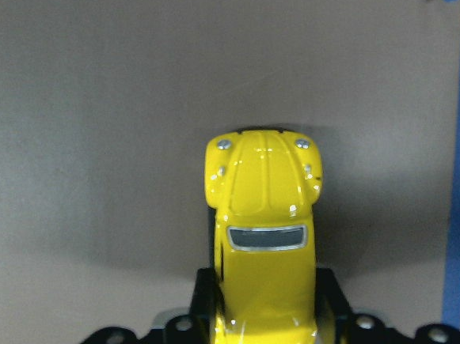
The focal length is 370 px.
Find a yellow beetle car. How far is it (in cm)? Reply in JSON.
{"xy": [263, 173], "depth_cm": 14.0}
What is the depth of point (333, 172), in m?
0.174
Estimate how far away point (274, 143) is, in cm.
14.5
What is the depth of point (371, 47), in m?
0.166
